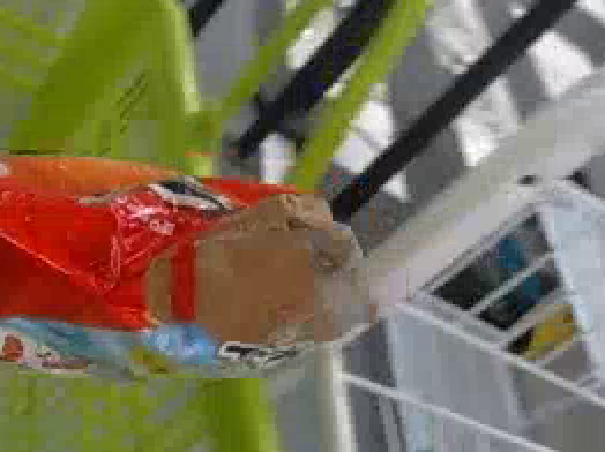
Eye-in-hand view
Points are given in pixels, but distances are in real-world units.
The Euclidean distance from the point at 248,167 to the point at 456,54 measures 154.7 cm.
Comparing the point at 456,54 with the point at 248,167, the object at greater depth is the point at 456,54.
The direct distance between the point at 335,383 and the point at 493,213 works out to 8.1 cm.
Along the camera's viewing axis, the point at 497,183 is 28.6 cm out.
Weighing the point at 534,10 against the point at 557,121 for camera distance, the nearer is the point at 557,121.
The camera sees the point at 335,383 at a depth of 32.0 cm.
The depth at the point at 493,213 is 29.2 cm.
